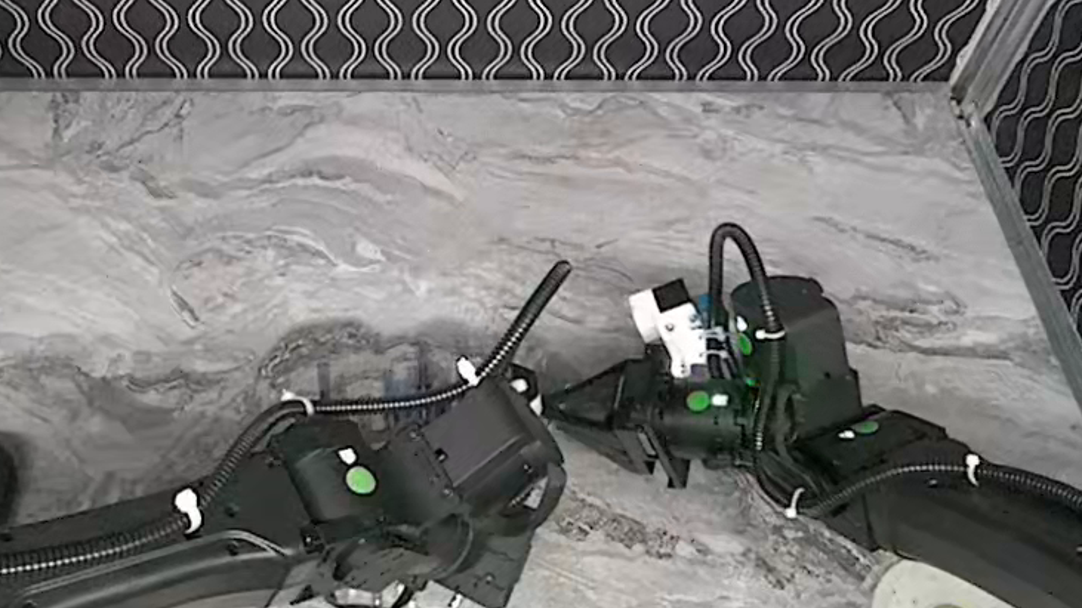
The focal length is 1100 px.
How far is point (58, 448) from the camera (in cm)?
96.2
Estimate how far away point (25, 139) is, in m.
1.198
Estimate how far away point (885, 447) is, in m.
0.652
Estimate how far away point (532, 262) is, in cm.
108.8
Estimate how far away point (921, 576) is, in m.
0.884
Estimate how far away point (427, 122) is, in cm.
120.7
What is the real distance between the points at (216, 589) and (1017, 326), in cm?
85.6
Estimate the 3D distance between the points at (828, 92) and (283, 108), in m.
0.619
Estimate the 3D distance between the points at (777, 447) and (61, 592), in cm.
45.0
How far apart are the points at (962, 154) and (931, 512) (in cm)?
70.0
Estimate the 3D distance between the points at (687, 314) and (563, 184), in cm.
33.9
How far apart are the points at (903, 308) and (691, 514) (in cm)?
31.1
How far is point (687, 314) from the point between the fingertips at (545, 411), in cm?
13.0
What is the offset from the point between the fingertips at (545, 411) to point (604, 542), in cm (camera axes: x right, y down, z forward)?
5.8, 12.0, 6.7
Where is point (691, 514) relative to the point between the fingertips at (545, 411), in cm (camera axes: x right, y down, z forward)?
13.4, 10.1, 8.2
